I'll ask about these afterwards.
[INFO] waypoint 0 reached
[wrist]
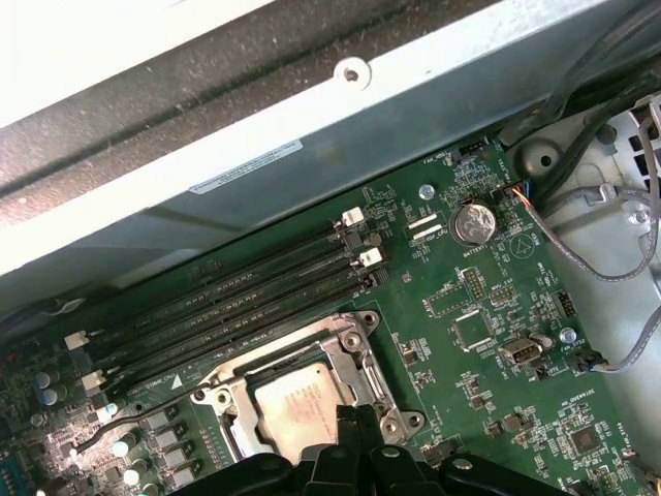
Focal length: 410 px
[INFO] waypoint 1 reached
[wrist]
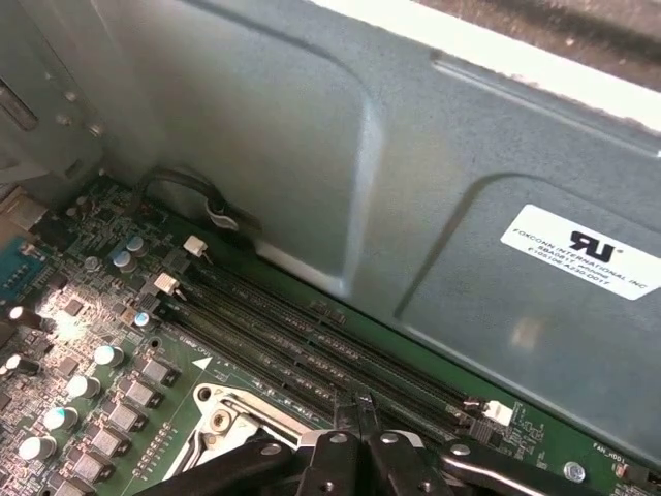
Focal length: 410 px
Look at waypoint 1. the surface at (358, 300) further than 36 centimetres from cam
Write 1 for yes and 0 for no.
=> 0
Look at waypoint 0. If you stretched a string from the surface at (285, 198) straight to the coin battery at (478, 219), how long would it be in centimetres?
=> ~9.5 centimetres
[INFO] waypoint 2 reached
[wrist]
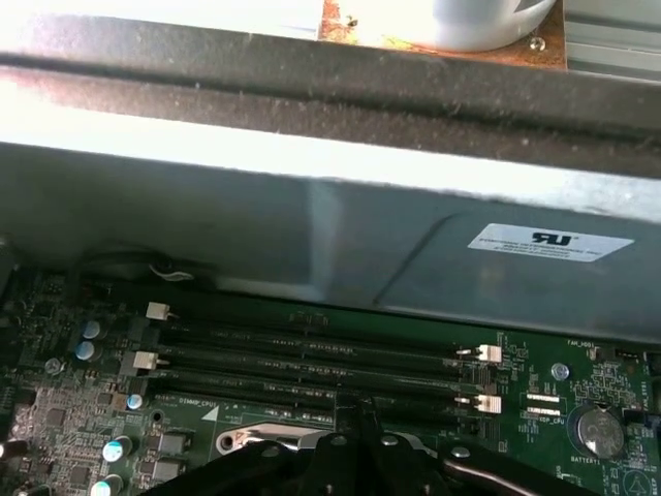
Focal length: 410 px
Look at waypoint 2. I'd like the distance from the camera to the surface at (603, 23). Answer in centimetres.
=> The surface at (603, 23) sits about 27.7 centimetres away.
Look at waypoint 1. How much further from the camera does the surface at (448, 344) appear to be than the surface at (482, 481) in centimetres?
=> It's 7.5 centimetres deeper.
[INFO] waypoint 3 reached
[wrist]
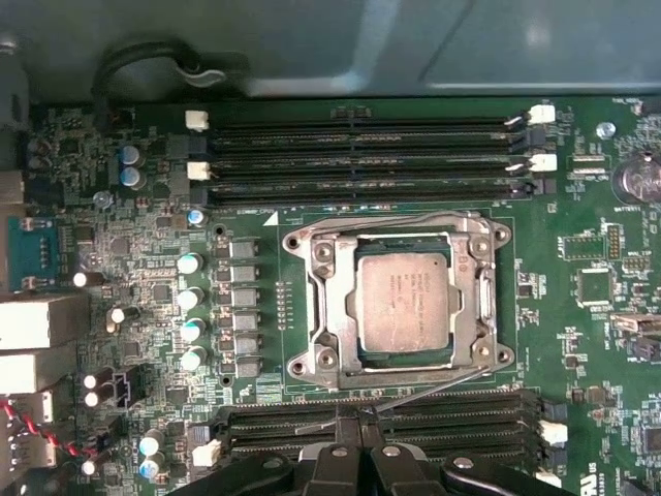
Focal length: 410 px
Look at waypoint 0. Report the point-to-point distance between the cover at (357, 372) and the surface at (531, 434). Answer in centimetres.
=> Roughly 9.5 centimetres in a straight line.
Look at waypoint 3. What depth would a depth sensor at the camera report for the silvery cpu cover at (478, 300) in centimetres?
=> The silvery cpu cover at (478, 300) sits about 18.0 centimetres away.
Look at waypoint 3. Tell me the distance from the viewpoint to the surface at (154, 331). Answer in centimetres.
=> Estimated at 17.9 centimetres.
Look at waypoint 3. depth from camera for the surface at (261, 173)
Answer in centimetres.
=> Around 17.8 centimetres.
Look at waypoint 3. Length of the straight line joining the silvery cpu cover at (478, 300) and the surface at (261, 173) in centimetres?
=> Approximately 11.0 centimetres.
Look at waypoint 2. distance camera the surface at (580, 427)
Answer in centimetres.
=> Around 17.6 centimetres.
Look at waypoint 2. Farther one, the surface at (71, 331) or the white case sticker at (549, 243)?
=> The more distant is the surface at (71, 331).
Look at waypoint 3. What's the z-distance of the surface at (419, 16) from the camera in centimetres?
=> Roughly 12.2 centimetres from the viewpoint.
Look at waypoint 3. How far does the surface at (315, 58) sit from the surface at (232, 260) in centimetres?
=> Somewhere around 8.8 centimetres.
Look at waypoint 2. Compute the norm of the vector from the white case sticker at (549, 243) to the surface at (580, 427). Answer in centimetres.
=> Estimated: 13.0 centimetres.
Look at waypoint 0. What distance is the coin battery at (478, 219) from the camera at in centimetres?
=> 19.8 centimetres or so.
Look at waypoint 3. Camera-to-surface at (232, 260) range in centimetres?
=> About 17.7 centimetres from the camera.
